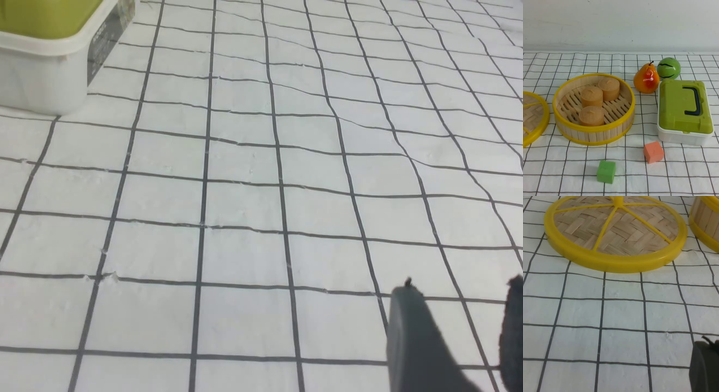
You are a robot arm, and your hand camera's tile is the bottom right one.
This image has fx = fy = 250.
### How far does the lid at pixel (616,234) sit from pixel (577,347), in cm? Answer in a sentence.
The real-world distance between pixel (577,347) and the lid at pixel (616,234) is approximately 17 centimetres.

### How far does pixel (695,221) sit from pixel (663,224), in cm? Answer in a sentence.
The real-world distance between pixel (663,224) and pixel (695,221) is approximately 7 centimetres.

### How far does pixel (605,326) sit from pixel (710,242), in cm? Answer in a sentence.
The real-world distance between pixel (710,242) and pixel (605,326) is approximately 22 centimetres.

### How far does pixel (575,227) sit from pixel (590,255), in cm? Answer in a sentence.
The real-world distance between pixel (590,255) and pixel (575,227) is approximately 6 centimetres.

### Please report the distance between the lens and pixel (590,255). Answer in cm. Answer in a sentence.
Pixel (590,255) is at a depth of 31 centimetres.

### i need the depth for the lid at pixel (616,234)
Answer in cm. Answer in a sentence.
Along the camera's viewing axis, the lid at pixel (616,234) is 34 centimetres out.

